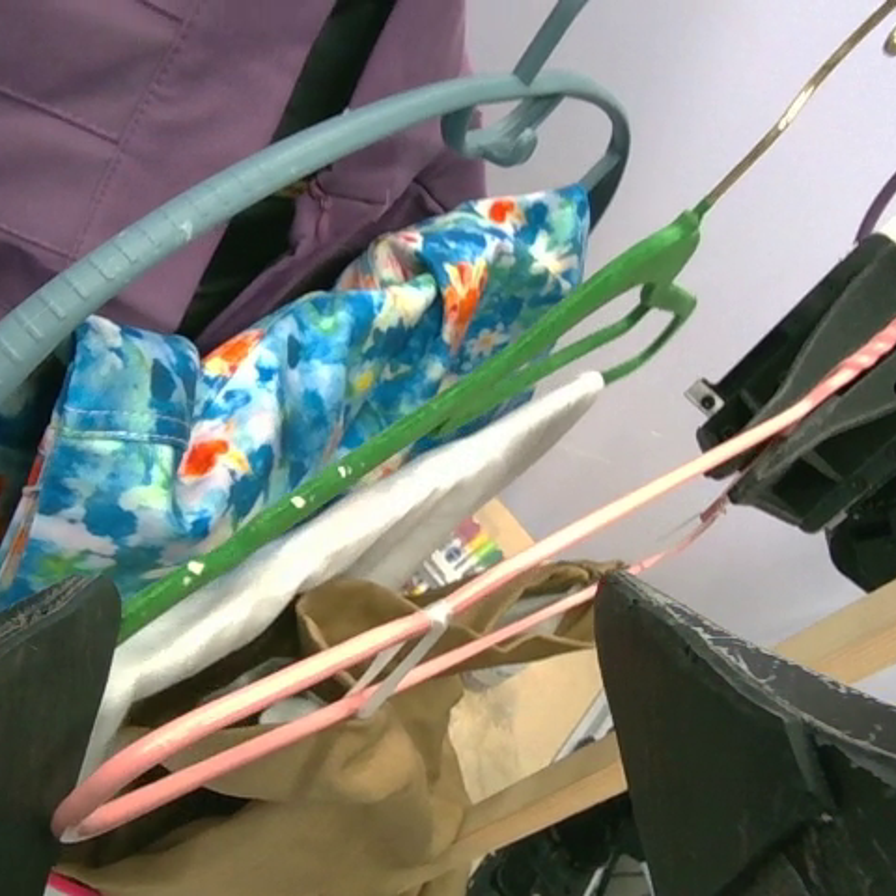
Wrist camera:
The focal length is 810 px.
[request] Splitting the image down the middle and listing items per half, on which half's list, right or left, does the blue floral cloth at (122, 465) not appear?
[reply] right
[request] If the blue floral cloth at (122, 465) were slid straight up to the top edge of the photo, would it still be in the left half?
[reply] yes
